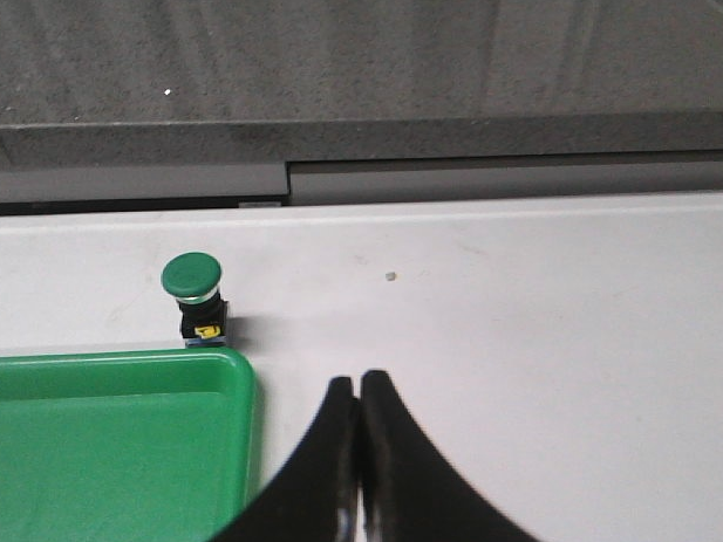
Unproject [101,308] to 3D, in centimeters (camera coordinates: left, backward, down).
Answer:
(20.4, -45.4, 2.9)

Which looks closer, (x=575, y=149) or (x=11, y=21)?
(x=575, y=149)

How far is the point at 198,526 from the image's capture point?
34.0 cm

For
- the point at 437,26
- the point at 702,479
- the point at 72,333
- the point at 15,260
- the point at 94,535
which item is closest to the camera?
the point at 94,535

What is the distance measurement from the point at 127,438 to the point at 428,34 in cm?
45.6

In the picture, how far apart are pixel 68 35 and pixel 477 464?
547mm

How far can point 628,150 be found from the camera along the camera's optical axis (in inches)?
19.96

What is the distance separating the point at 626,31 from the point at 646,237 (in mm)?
223

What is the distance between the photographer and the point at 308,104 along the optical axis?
482 millimetres

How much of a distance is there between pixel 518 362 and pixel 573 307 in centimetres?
7.5

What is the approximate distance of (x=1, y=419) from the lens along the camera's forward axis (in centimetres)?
38.5

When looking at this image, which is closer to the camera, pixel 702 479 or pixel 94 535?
pixel 94 535

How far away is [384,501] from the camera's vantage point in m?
0.074

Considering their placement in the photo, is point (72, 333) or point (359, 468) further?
point (72, 333)

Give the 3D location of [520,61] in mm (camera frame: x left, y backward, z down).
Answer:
(-148, -538, -195)

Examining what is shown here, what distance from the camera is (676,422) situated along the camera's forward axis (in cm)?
39.5

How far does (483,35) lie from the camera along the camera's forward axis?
1.893ft

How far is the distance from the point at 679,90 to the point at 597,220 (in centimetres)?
12.7

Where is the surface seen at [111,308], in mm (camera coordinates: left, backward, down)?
(196, -454, 29)

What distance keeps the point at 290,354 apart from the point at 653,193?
1.256ft

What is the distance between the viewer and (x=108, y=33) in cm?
57.6

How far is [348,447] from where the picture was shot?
3.39 inches

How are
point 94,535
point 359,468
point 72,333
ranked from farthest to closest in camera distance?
point 72,333
point 94,535
point 359,468
